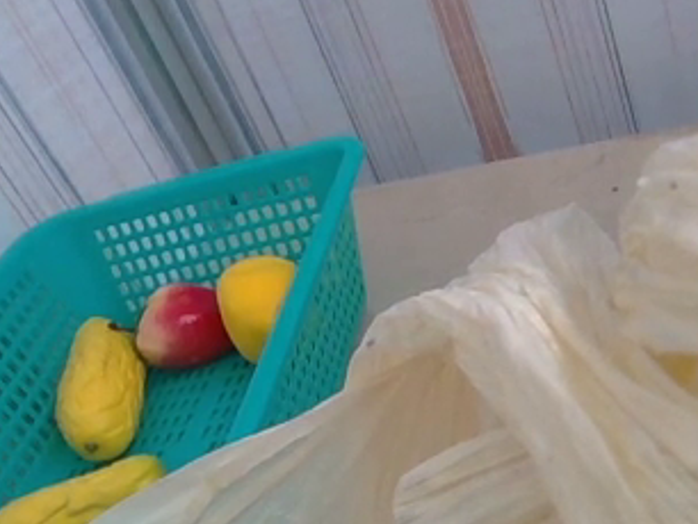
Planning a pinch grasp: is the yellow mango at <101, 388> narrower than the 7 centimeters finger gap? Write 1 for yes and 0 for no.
1
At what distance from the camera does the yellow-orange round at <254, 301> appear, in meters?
approx. 0.535 meters
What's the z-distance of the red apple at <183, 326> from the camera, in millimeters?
approx. 573 millimeters
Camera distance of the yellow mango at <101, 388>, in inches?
approx. 21.2 inches
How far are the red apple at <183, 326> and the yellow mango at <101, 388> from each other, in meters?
approx. 0.063 meters
